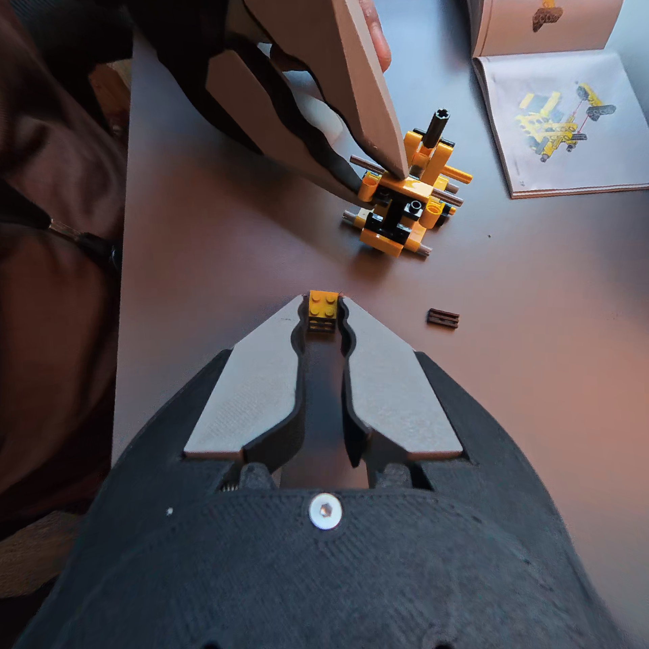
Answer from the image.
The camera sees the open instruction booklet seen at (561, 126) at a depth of 18.5 centimeters.
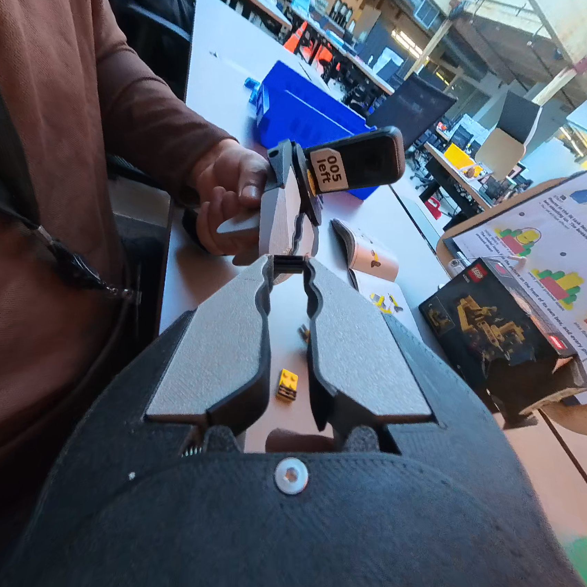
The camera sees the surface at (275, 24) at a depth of 247.3 centimeters.
